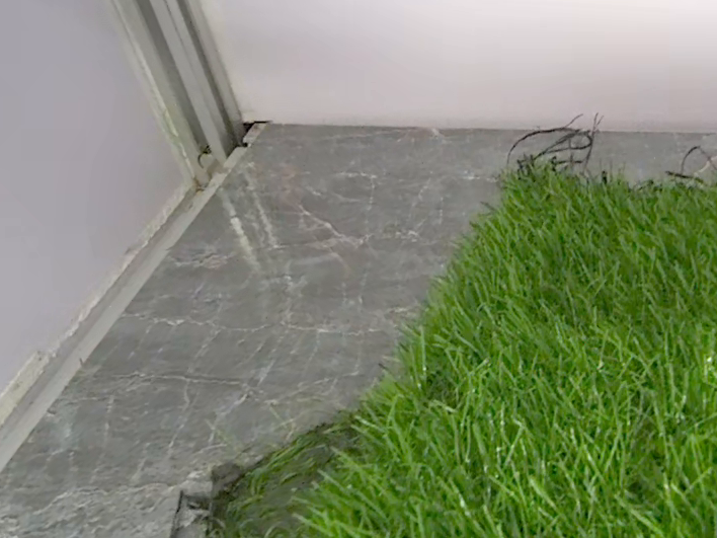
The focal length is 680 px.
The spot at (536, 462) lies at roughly 7 in from the camera.
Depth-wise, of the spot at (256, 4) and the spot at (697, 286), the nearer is the spot at (697, 286).
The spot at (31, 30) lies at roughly 17 in from the camera.
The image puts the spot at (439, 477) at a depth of 7 in.
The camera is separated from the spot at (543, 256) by 10 in.
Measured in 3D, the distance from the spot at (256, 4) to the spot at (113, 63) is 4 in.
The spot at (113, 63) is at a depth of 18 in.
